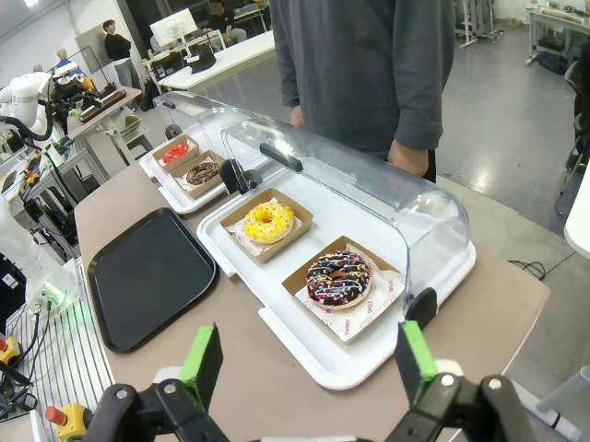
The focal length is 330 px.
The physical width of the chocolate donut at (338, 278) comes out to 8.8 cm.
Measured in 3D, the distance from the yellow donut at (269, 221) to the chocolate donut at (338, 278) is 20.0 cm.
